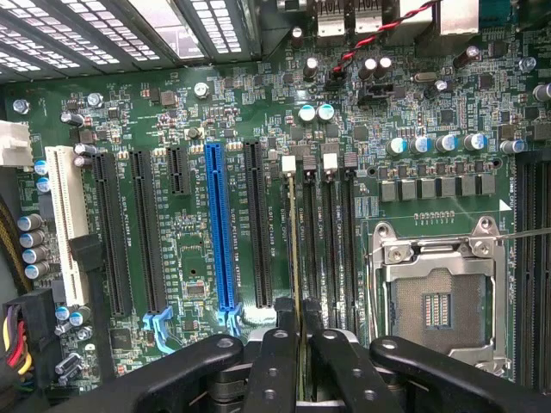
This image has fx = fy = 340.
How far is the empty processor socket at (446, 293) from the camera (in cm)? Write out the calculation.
Real size ≈ 7.4 cm
Endpoints: (373, 297), (506, 291)
Size in the image = √((506 - 373)² + (297 - 291)²) = 133 px
Distance = focal length · real size / size in the image = 340 · 7.4 / 133 = 18.9 cm
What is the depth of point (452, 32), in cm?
14.7
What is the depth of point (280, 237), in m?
0.19
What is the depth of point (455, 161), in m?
0.18
